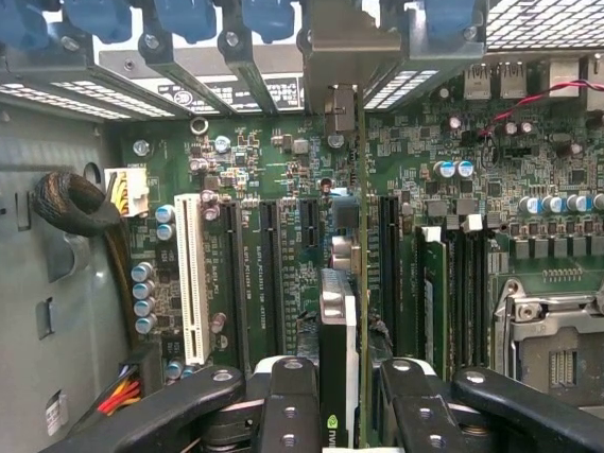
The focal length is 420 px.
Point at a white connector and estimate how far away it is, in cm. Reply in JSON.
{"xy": [188, 204], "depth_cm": 20.6}
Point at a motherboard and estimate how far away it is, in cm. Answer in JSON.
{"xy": [504, 254], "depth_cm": 22.3}
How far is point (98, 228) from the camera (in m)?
0.164
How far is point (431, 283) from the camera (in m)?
0.208
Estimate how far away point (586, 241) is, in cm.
22.0
